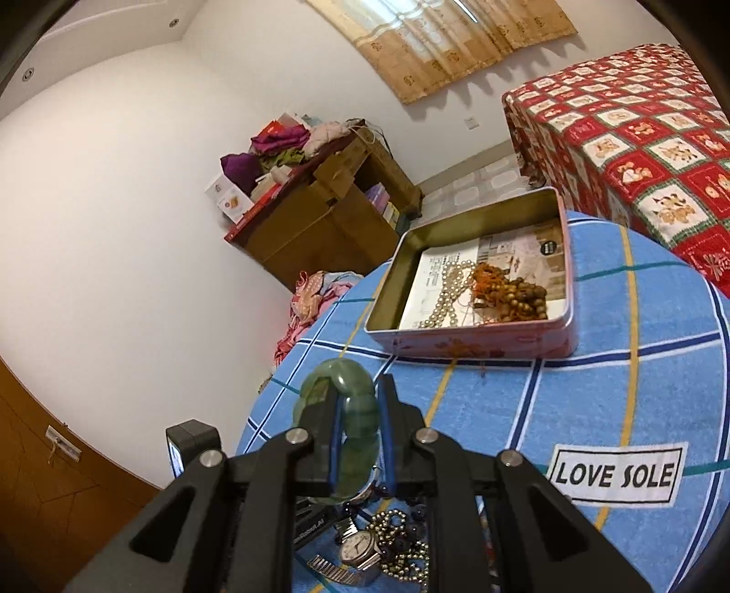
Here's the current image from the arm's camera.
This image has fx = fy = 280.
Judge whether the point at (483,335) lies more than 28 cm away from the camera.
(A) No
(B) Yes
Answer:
(A)
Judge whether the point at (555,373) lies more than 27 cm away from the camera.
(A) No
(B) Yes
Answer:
(A)
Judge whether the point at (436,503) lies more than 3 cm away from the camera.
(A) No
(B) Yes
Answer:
(B)
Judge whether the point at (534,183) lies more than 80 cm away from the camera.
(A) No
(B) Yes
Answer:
(B)
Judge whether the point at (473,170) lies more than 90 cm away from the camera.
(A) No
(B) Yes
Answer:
(B)
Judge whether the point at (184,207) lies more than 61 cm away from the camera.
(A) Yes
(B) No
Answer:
(A)
